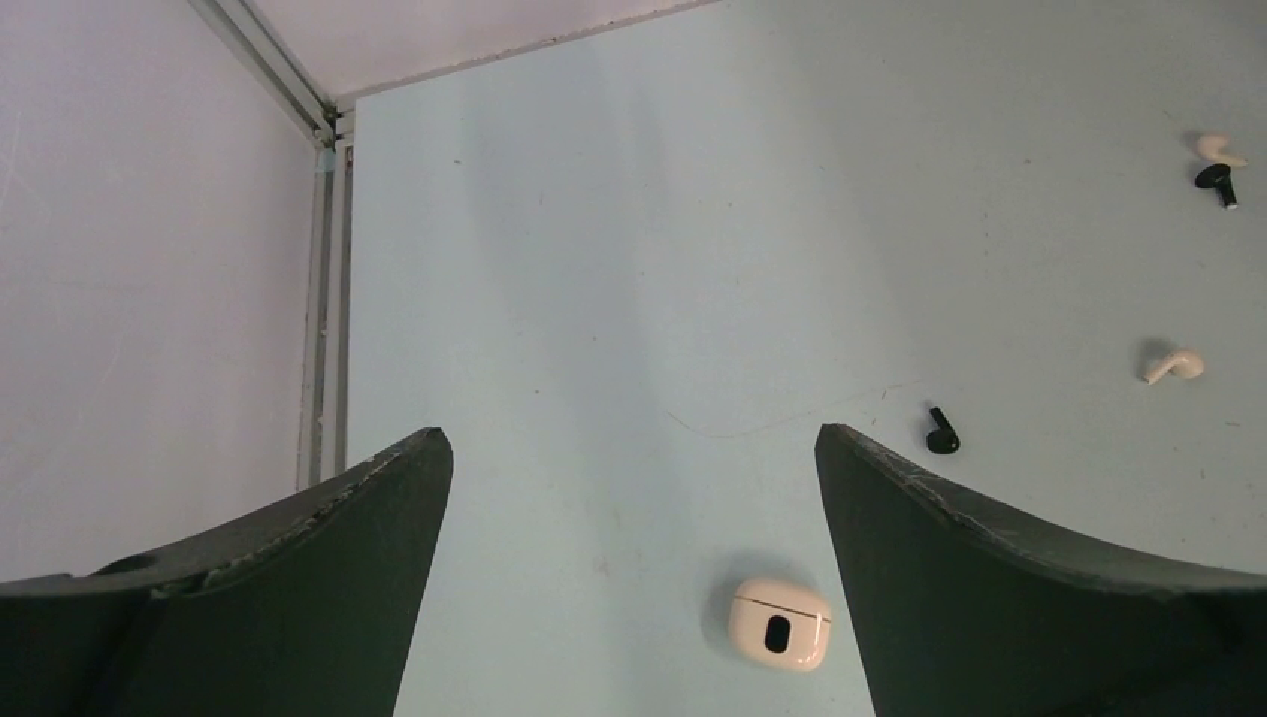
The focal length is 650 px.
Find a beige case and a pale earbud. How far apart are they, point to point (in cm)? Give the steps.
Beige case: pixel (767, 598), depth ≈ 35.2 cm
Pale earbud: pixel (1185, 365), depth ≈ 37.8 cm
Gap in the image plane ≈ 28.5 cm
Depth gap = 37.8 − 35.2 = 2.6 cm
Total distance = √(gap in the image plane² + depth gap²) = √(28.5² + 2.6²) = 28.6 cm
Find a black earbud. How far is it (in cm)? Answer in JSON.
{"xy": [943, 439], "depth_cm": 38.6}
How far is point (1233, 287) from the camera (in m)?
0.402
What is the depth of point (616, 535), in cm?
40.1
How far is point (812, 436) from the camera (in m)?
0.406
